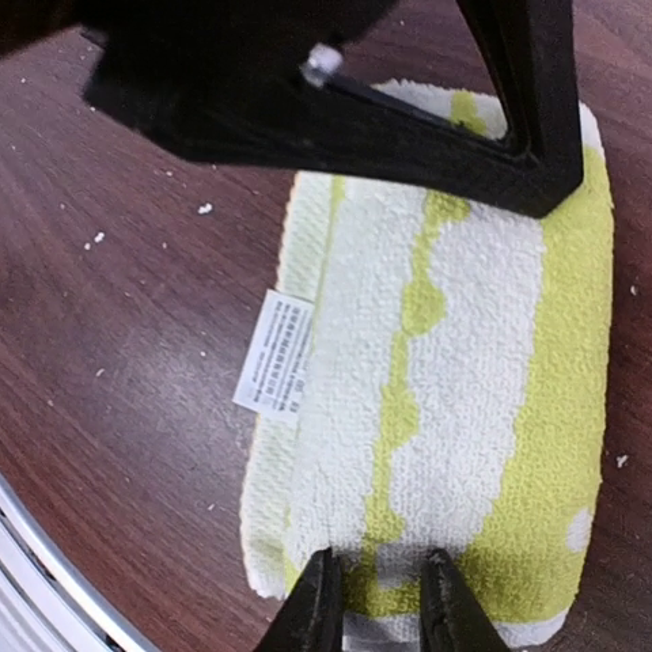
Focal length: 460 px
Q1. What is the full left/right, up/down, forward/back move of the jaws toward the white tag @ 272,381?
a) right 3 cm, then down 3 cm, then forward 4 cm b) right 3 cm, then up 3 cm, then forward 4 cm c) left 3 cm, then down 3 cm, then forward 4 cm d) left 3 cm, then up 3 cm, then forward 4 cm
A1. d

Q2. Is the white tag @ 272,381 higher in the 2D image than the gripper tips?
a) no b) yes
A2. b

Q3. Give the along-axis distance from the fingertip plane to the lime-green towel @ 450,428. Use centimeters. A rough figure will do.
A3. 1 cm

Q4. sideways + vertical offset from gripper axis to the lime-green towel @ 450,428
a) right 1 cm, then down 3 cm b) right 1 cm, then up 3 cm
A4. b

